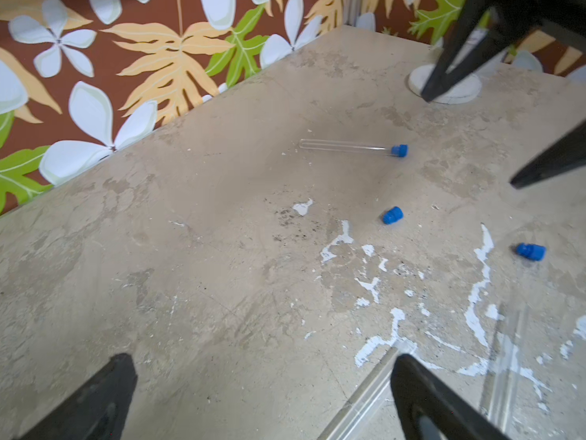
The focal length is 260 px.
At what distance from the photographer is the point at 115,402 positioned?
78 millimetres

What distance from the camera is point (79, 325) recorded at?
264 mm

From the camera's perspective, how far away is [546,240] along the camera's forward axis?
33.8 centimetres

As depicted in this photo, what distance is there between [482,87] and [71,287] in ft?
2.385

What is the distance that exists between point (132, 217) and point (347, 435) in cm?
34.5

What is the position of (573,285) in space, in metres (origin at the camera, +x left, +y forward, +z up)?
(-0.284, 0.306, -0.063)

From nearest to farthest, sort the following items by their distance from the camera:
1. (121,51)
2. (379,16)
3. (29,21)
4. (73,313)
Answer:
1. (73,313)
2. (29,21)
3. (121,51)
4. (379,16)

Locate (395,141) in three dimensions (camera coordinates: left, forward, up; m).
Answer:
(-0.160, 0.444, 0.117)

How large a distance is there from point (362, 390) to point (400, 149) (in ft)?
1.013

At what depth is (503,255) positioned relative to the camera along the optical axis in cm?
32.5

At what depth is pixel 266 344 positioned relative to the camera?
10.26 inches

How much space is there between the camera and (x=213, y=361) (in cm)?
25.0

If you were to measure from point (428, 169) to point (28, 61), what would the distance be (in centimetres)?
57.9

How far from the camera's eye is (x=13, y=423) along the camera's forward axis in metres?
0.212

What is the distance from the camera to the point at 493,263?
0.318 m

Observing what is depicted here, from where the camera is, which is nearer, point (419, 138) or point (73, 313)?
point (73, 313)

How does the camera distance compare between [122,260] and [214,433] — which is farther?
[122,260]

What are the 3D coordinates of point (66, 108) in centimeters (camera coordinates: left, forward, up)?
(36.1, 38.2, 16.6)

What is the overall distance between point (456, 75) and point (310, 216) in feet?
0.648

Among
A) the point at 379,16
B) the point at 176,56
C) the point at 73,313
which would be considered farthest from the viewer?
the point at 379,16

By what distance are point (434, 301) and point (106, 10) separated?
0.568 m

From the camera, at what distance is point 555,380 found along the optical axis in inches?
9.99

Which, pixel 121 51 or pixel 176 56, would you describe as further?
pixel 176 56
